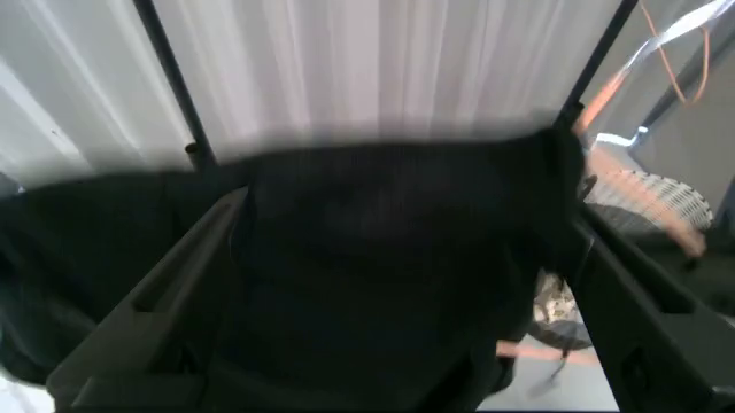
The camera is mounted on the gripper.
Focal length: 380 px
Of the spot at (693, 90) and the spot at (44, 90), the shallower in depth is the spot at (44, 90).
The vector from the spot at (288, 90) to the spot at (449, 110) has a length of 0.6 m.
For the spot at (26, 108) versus the spot at (562, 48), closer to the camera is the spot at (26, 108).
Checking the spot at (288, 90) against the spot at (449, 110), the farther from the camera turns out to be the spot at (449, 110).
The spot at (472, 69) sits 1.4 m from the camera.
distance from the spot at (26, 108) to the spot at (44, 90) is roughly 0.1 m
